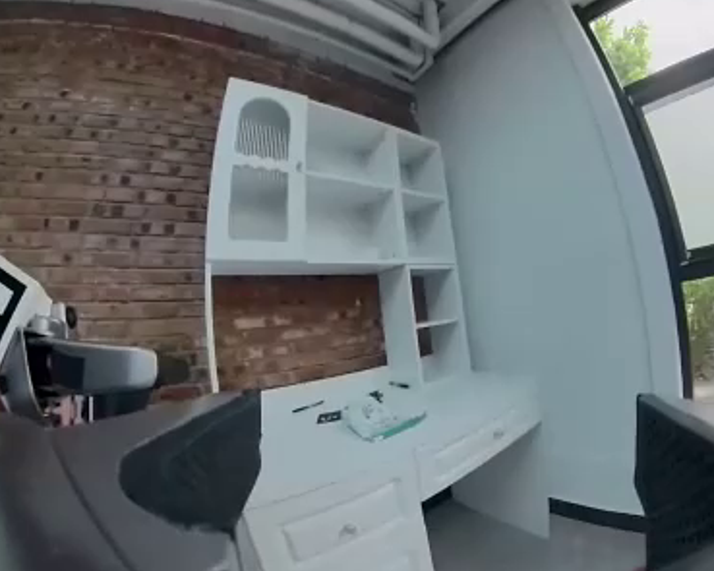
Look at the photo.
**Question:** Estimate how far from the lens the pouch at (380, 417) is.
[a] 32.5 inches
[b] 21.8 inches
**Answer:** [a] 32.5 inches

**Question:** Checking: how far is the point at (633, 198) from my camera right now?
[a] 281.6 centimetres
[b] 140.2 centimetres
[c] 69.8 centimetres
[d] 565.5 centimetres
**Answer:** [c] 69.8 centimetres

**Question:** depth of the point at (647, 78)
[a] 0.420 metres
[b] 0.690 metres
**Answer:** [b] 0.690 metres

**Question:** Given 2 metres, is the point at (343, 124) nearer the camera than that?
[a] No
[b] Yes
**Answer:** [b] Yes

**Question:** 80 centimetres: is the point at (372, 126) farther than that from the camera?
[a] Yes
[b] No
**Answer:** [a] Yes

